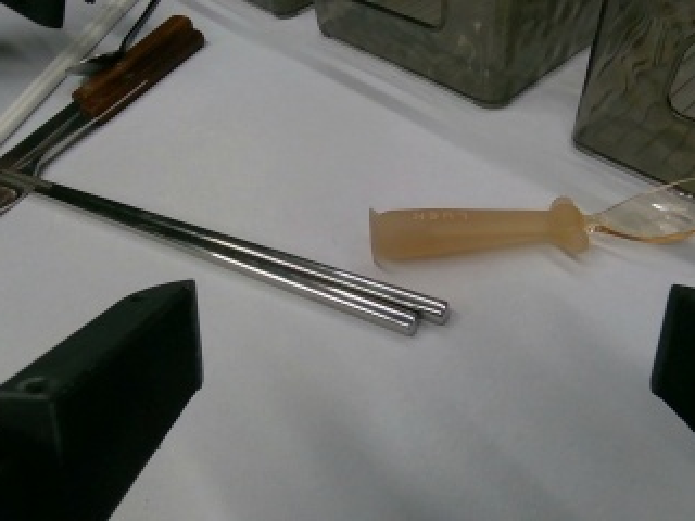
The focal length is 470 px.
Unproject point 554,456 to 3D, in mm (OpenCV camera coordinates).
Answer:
(58, 55, 128)

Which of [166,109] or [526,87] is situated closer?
[526,87]

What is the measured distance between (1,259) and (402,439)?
193 mm

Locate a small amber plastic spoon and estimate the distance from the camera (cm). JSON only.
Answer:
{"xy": [524, 231], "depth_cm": 17.1}

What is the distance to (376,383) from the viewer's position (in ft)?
0.495

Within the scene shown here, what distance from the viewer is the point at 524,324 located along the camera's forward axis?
0.510ft

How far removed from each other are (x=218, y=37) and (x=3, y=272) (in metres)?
0.208

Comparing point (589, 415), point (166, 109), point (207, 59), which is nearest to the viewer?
point (589, 415)

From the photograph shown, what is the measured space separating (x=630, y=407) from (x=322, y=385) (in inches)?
3.68

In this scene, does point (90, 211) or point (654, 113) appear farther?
point (90, 211)

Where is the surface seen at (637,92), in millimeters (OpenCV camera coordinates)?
(110, -64, 171)

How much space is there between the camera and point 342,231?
19.5cm

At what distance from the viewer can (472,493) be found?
12.6 cm

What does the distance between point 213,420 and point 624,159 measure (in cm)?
18.8

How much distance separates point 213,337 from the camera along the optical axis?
0.172 meters

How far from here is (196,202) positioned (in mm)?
221

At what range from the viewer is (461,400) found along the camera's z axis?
14.3cm

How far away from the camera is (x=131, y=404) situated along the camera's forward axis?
0.069 m
